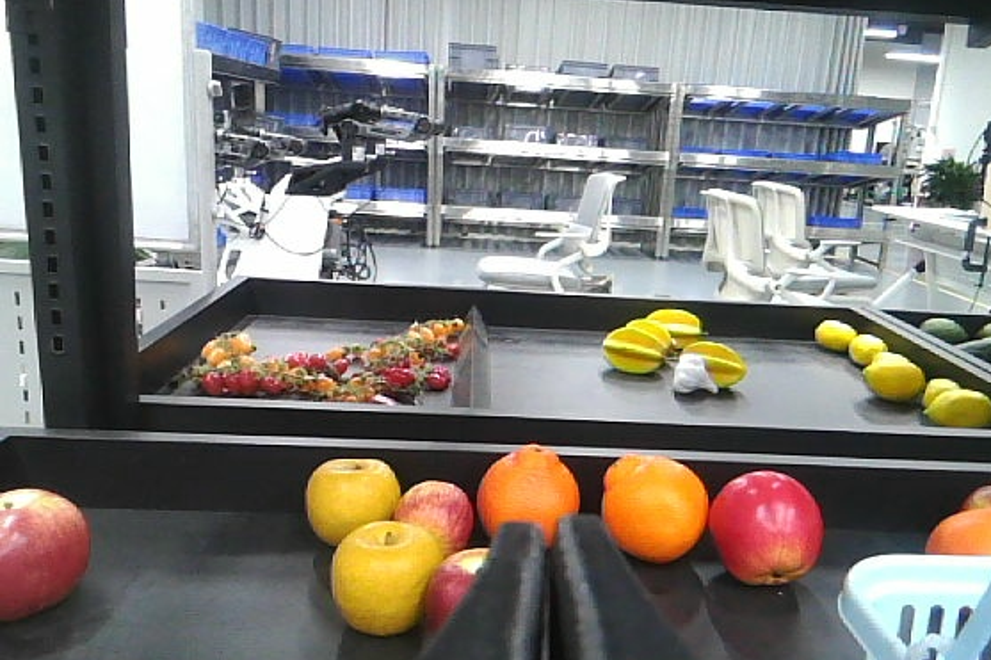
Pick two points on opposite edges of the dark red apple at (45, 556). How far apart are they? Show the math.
True span: about 7.8 cm
Edge pixels: (45, 491), (45, 607)
Apparent span = 607 - 491 = 116 px
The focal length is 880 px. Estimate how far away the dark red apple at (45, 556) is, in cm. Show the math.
Depth = focal length * true span / apparent span = 880 * 7.8 / 116 = 59.2 cm
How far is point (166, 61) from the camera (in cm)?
132.3
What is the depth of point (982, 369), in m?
1.23
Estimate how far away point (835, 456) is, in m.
0.94
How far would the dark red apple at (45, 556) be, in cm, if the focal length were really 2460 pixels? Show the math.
Depth = focal length * true span / apparent span = 2460 * 7.8 / 116 = 165.4 cm
